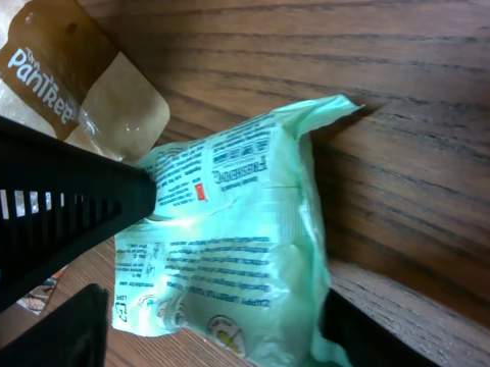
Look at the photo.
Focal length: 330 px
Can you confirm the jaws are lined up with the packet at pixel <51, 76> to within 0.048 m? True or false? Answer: false
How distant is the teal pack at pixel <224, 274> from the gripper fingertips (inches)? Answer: 0.5 in
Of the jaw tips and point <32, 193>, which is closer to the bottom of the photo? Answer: the jaw tips
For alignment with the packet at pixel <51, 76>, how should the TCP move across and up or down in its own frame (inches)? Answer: left 3.7 in; up 1.9 in
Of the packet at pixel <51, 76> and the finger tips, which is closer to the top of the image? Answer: the packet at pixel <51, 76>
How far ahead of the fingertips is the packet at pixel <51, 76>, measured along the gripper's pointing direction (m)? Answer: 0.118 m
